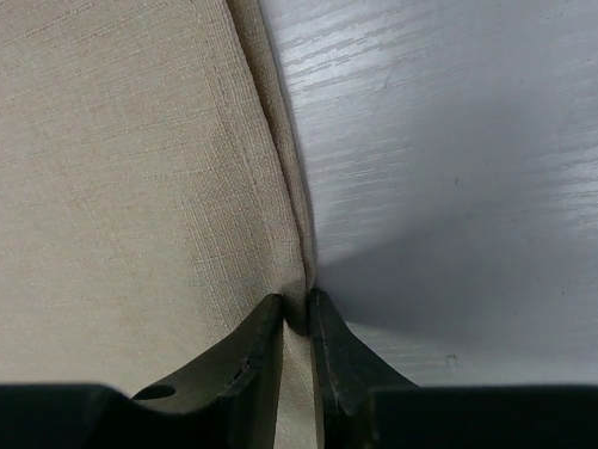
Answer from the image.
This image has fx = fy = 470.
What's the distance to the surface at x=495, y=246 from the camera position?

Approx. 0.118 m

Please verify whether the lens is less than 0.4 m from the surface at x=1, y=352. (Y/N)

Y

Could you tell me how far apart the surface at x=1, y=352 and the surface at x=466, y=51 really are?

Approx. 0.248 m

From where this photo was taken, how far away is the surface at x=568, y=37?

Approx. 0.094 m

How far away does the surface at x=462, y=250 sit from the point where this was shot?

Approx. 0.121 m

How far off is the surface at x=466, y=51 from whoever took this picture?

Approx. 0.103 m

Could you check which is nearer to the camera, the surface at x=128, y=350 or the surface at x=390, y=238?

The surface at x=390, y=238

